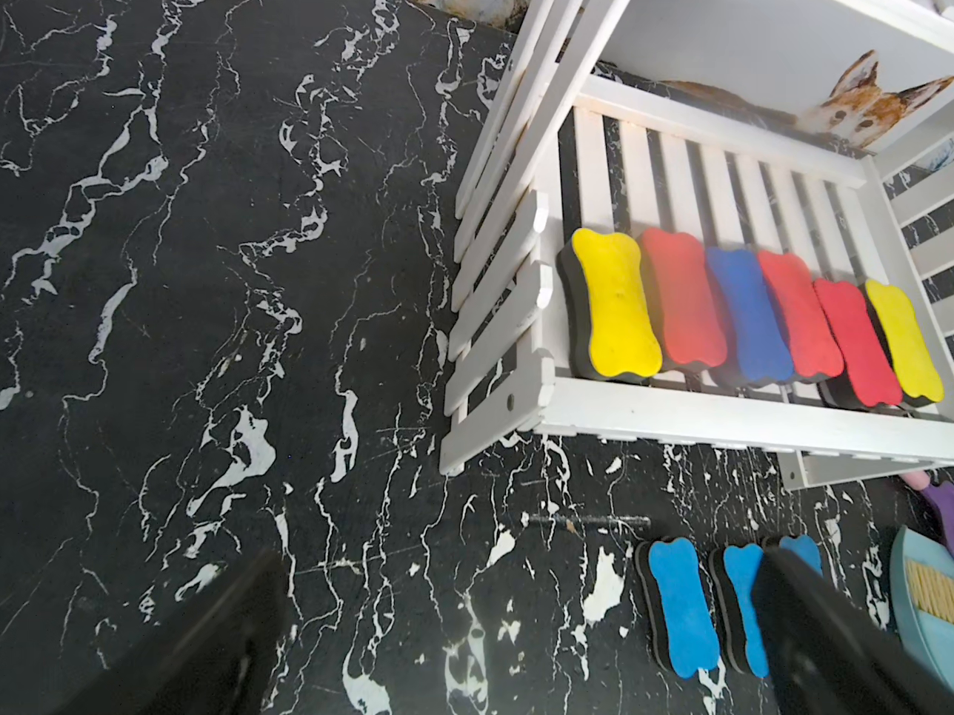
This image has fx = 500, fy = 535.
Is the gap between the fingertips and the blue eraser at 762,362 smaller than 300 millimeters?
Yes
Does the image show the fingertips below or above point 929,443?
Below
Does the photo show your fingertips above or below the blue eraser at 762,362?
Below
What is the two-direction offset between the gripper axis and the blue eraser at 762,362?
Right: 119 millimeters; down: 51 millimeters
